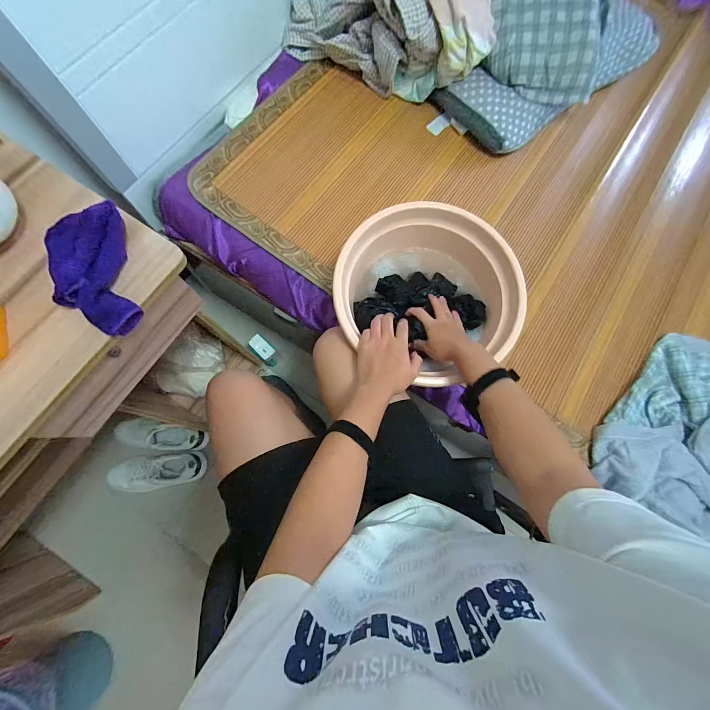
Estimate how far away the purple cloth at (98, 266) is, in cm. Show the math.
Opposite edges: (87, 207), (115, 337)
Real size ≈ 16.3 cm
Apparent size = √((115 − 87)² + (337 − 207)²) = 133 px
Focal length ≈ 310 px
Distance = focal length × real size / apparent size = 310 × 16.3 / 133 = 38.0 cm
